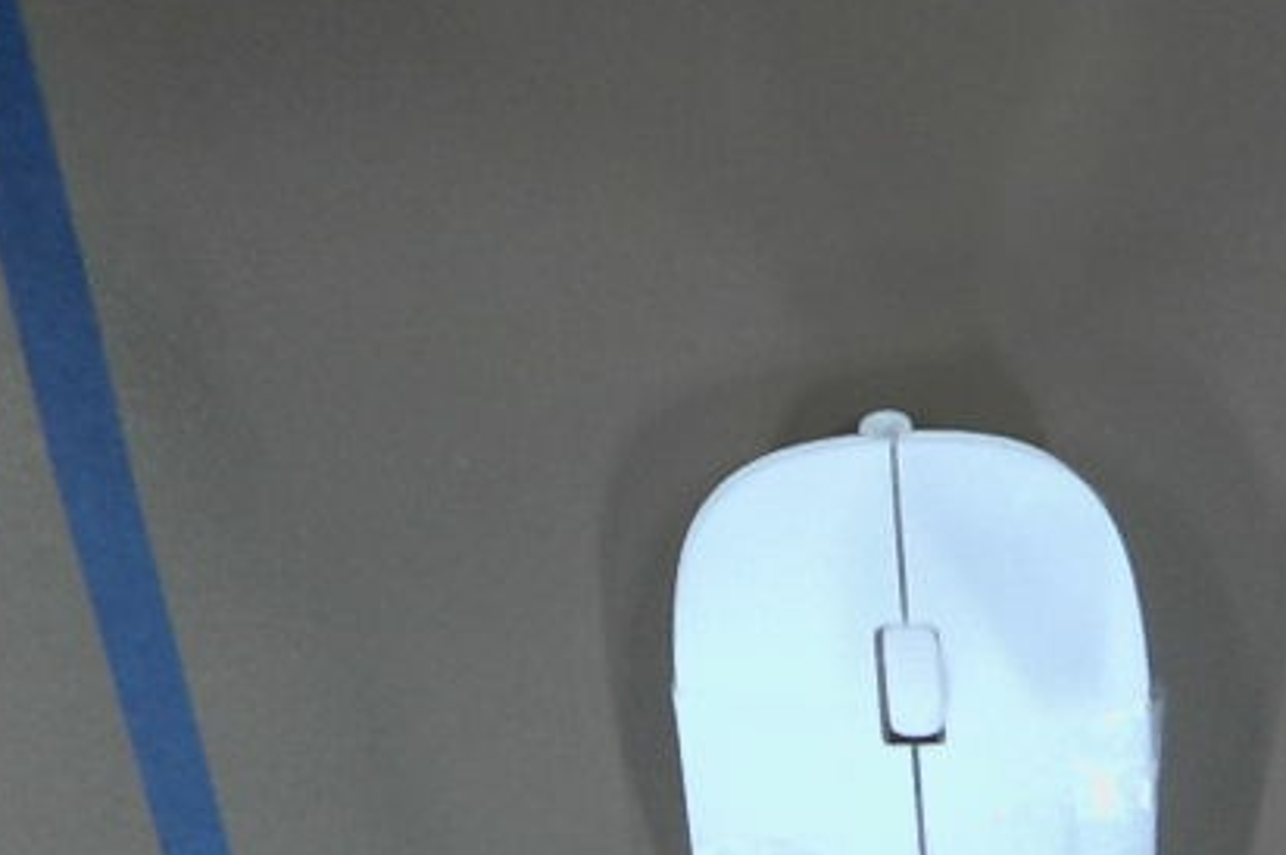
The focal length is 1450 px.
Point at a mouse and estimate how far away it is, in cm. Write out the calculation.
Pixel: (912, 678)
Edge pixels: (672, 697), (1150, 697)
Size in the image = 1150 - 672 = 478 px
Real size: about 5.6 cm
Distance from the camera = focal length * real size / size in the image = 1450 * 5.6 / 478 = 17.0 cm
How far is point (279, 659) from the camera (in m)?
0.195
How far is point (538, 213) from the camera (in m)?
0.166
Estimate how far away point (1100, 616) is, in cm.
16.8
